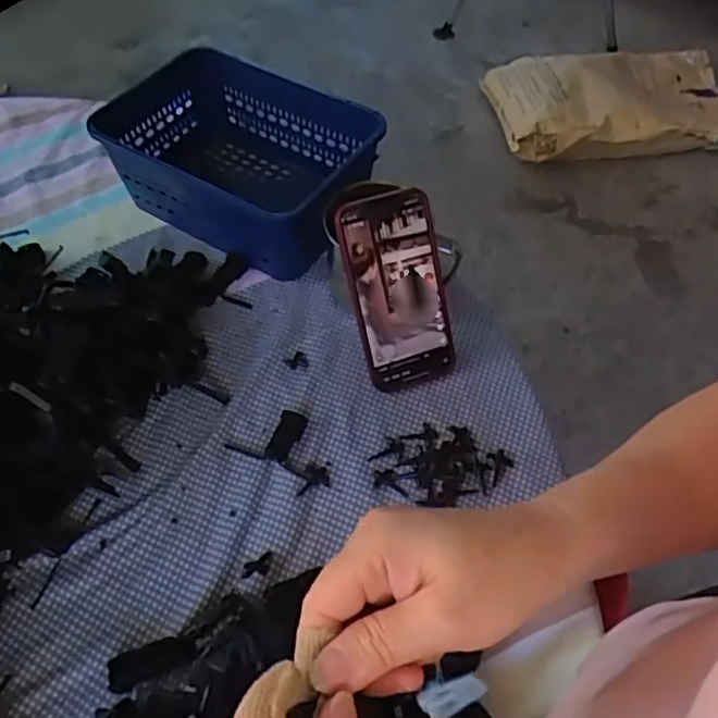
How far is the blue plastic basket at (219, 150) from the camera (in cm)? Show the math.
Edges: (87, 119), (326, 242)
True span parallel to the image plane ≈ 26.7 cm
Span in the image = √((326 - 87)² + (242 - 119)²) = 269 px
Focal length ≈ 660 px
Distance = focal length · true span / span in the image = 660 · 26.7 / 269 = 65.5 cm
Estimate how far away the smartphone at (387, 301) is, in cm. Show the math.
Edges: (377, 195), (419, 383)
True span parallel to the image plane ≈ 15.7 cm
Span in the image = √((419 - 377)² + (383 - 195)²) = 193 px
Distance = focal length · true span / span in the image = 660 · 15.7 / 193 = 53.7 cm
